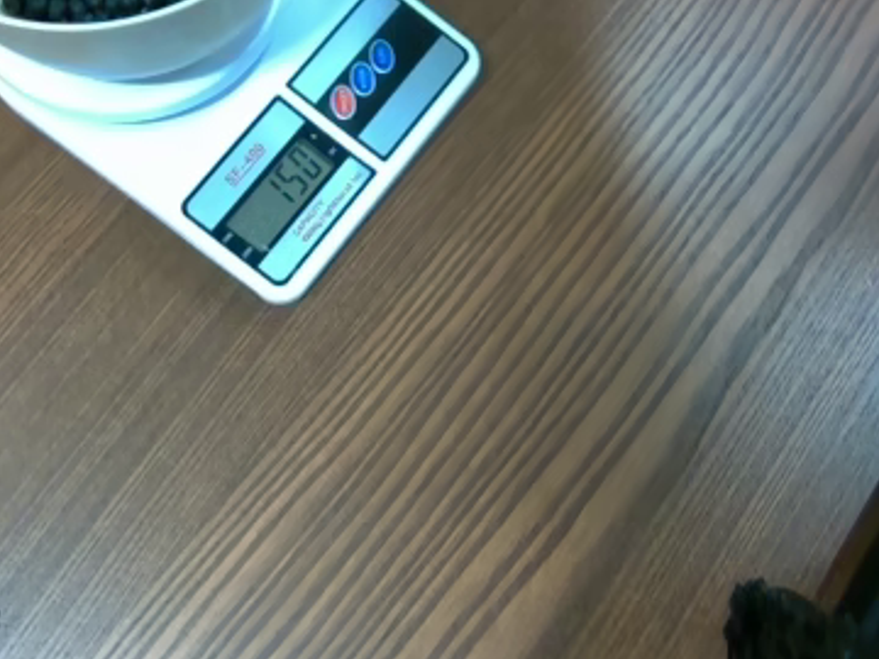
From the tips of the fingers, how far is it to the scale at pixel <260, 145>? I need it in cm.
27.4
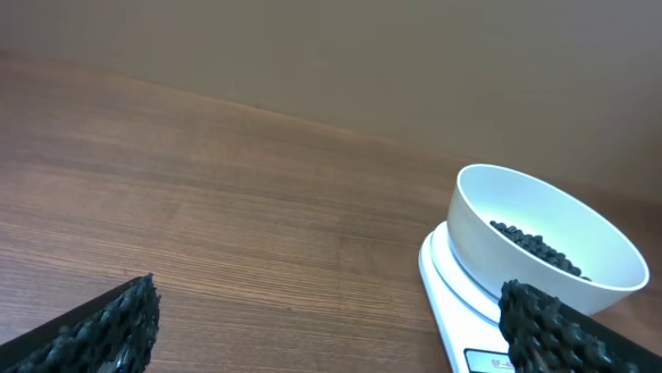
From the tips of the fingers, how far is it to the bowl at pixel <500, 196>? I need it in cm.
35.2
